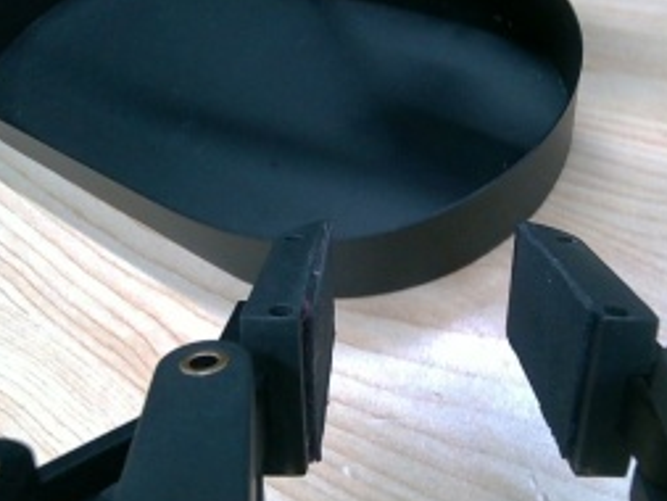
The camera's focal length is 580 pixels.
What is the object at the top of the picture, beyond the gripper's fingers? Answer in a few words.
a dark, empty tray with rounded ends
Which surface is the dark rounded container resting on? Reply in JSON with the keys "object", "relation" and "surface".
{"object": "dark rounded container", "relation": "on", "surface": "light wood-grain surface"}
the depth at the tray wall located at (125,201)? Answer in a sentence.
From where the picture was taken, the tray wall located at (125,201) is about 197 mm away.
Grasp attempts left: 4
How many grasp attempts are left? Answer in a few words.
4 grasp attempts
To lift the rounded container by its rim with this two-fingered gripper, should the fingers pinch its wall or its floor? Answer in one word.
Wall
